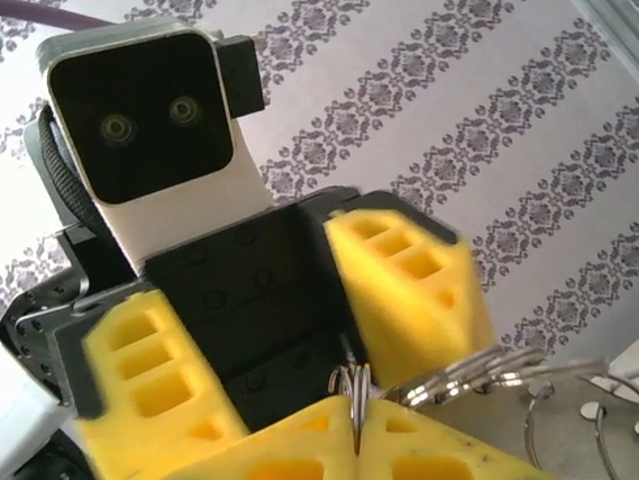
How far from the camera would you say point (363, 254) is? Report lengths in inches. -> About 5.5 inches
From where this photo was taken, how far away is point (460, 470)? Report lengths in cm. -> About 6.9 centimetres
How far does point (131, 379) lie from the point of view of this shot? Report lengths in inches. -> About 4.4 inches
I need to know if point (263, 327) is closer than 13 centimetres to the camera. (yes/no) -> No
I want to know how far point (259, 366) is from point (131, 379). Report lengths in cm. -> About 6.1 centimetres
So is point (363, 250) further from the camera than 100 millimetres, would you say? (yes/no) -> Yes
